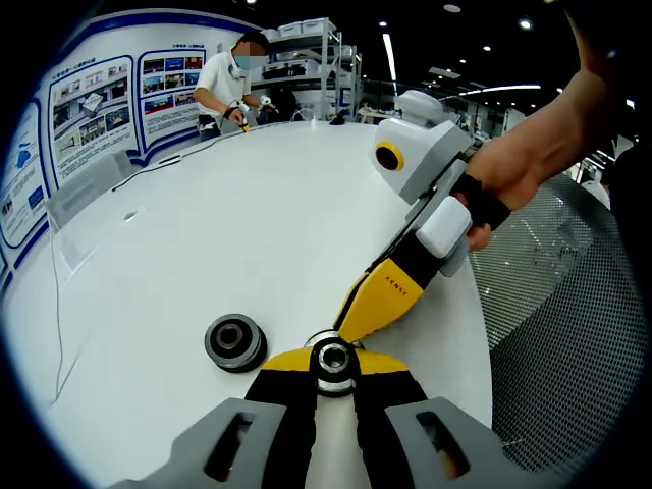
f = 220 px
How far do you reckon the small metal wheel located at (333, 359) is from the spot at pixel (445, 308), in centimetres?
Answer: Estimated: 11.2 cm.
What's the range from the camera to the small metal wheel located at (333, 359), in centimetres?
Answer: The small metal wheel located at (333, 359) sits about 12.2 cm away.
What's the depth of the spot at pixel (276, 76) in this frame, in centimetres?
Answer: About 176.6 cm.
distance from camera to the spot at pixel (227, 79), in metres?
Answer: The depth is 1.023 m.
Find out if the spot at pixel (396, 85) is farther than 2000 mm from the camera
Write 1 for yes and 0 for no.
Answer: 1
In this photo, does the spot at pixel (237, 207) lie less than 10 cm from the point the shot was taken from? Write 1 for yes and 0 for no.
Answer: 0
